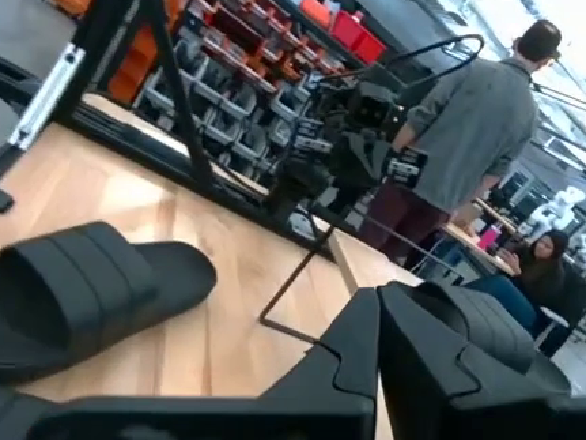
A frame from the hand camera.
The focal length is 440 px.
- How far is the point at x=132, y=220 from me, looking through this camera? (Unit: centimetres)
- 53.4 cm.
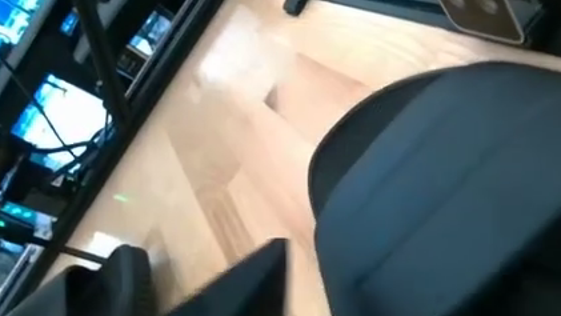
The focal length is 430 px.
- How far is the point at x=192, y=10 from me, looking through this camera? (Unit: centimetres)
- 58.4 cm.
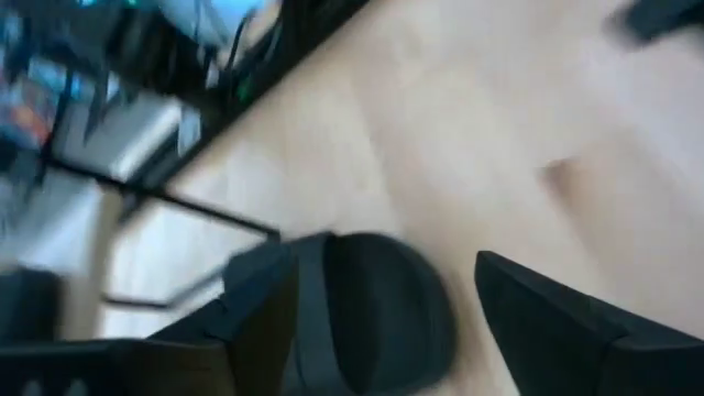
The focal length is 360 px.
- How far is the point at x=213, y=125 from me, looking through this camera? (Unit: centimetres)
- 43.9 cm.
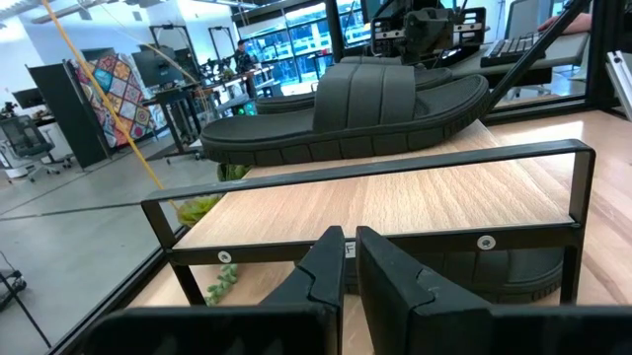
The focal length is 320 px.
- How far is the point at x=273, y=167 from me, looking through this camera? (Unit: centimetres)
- 27.6 cm.
